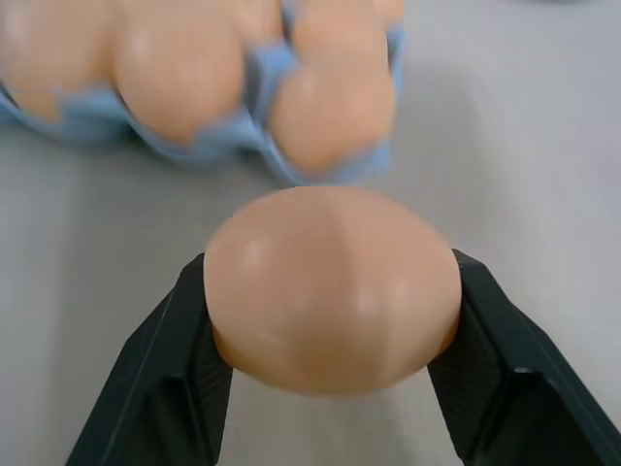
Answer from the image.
The distance of the surface at (474, 432) from the loose egg near (333, 285) is about 0.04 m.
Seen from the camera, the loose egg near (333, 285) lies at a depth of 0.06 m.
Seen from the camera, the surface at (326, 126) lies at a depth of 0.12 m.
The surface at (474, 432) sits 0.06 m from the camera.
Weighing the surface at (324, 27) against the surface at (62, 359) for camera distance, the nearer is the surface at (62, 359).
Judging by eye, the surface at (410, 275) is 0.06 m from the camera.
